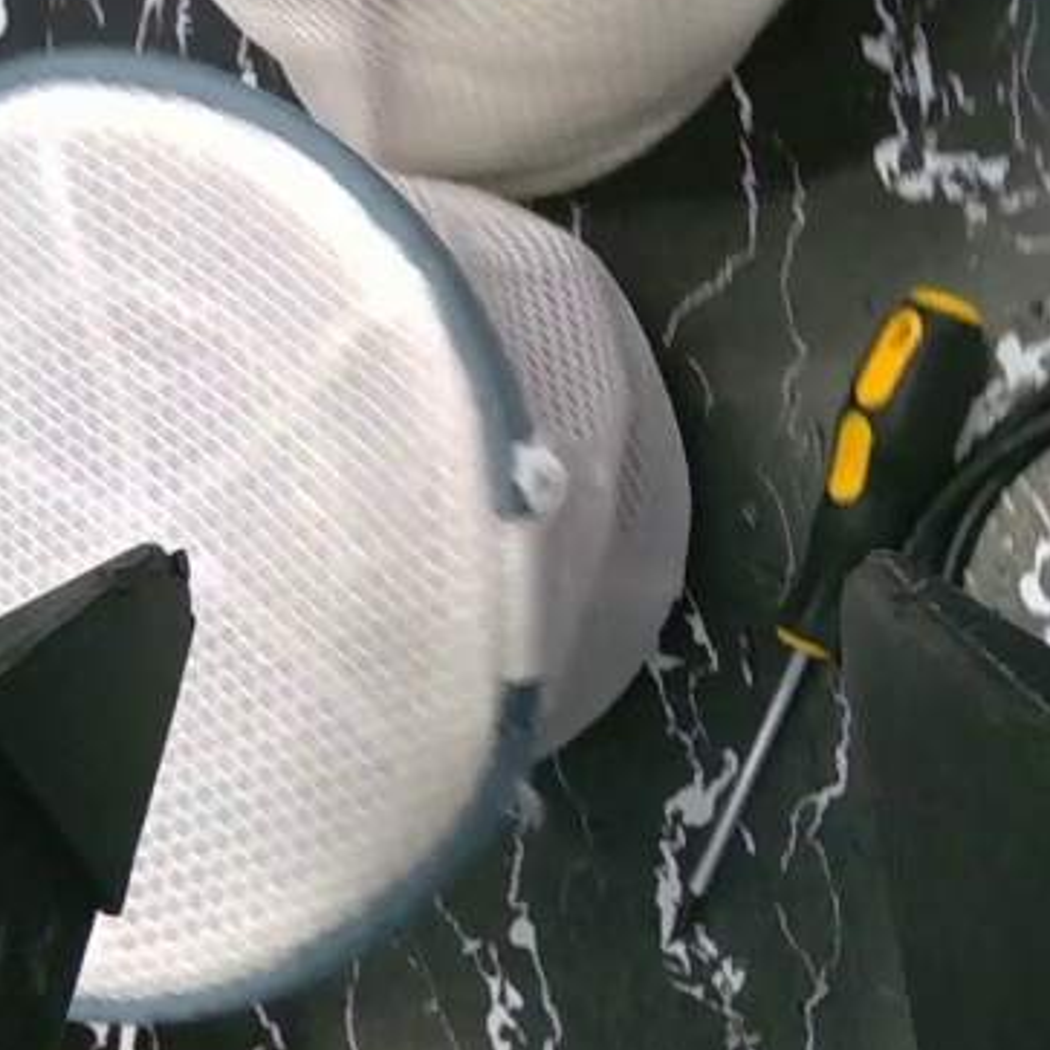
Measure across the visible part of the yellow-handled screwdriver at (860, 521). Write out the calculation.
Actual size ≈ 14.9 cm
Edges: (702, 897), (957, 295)
Size in the image = sqrt((957 - 702)^2 + (897 - 295)^2) = 654 px
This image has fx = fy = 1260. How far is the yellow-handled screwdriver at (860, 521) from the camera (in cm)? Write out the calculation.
Distance from the camera = focal length * actual size / size in the image = 1260 * 14.9 / 654 = 28.7 cm
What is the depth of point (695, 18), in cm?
24.4
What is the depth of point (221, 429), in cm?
20.4
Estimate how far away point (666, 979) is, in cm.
29.5
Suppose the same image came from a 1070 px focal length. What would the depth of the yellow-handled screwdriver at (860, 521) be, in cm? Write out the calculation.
Distance from the camera = focal length * actual size / size in the image = 1070 * 14.9 / 654 = 24.4 cm
